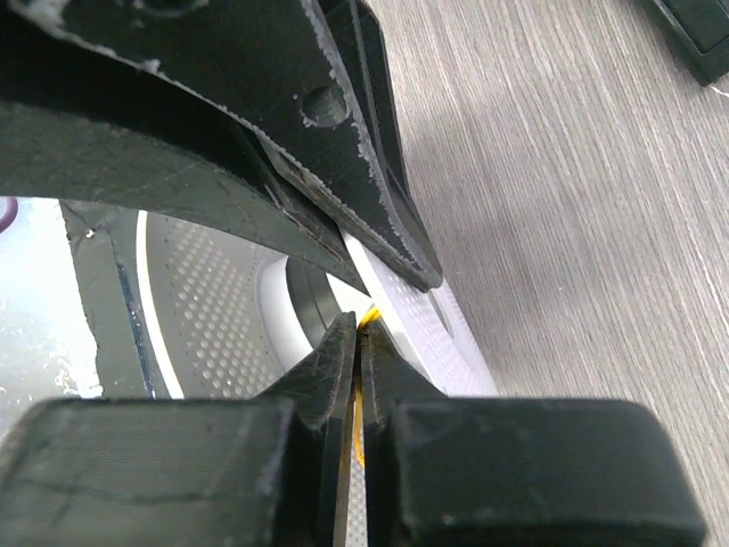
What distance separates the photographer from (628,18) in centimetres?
27.0

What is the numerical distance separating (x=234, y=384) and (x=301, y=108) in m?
0.113

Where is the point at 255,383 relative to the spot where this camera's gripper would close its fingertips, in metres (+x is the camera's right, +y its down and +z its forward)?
(-0.038, 0.023, 0.017)

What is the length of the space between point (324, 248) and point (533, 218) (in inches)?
8.47

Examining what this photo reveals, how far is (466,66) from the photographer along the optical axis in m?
0.293

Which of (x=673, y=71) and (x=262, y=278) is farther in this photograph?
(x=673, y=71)

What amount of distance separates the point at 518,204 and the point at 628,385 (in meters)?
0.130

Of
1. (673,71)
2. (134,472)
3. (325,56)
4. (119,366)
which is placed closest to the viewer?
(134,472)

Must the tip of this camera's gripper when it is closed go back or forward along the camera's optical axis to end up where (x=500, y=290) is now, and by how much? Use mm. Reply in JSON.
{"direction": "forward", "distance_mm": 139}

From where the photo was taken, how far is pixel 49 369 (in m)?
0.370

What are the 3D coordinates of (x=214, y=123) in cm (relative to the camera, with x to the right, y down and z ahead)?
(-2.5, -2.5, 7.3)

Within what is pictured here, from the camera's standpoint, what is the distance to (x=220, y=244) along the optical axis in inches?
6.91

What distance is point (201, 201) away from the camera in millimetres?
80

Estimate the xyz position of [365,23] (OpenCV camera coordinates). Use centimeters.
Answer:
(0.0, -6.5, 11.6)

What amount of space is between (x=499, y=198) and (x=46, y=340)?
380mm

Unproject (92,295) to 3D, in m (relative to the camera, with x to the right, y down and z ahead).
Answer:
(-0.223, 0.018, 0.360)

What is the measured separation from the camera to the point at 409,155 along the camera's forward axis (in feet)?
0.991

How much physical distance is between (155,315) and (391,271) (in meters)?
0.072

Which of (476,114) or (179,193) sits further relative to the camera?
(476,114)

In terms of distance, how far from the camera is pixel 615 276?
0.272 m

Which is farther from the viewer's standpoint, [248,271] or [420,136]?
[420,136]

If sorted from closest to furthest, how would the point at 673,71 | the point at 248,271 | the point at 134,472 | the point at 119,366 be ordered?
the point at 134,472 < the point at 248,271 < the point at 673,71 < the point at 119,366

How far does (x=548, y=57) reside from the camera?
281 millimetres

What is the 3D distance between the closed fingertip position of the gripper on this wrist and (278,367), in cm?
4.9

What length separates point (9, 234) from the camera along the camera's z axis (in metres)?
0.382

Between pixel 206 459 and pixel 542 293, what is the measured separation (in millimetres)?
279

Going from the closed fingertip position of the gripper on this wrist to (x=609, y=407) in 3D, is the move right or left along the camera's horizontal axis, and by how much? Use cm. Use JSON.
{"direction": "right", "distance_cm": 2.2}
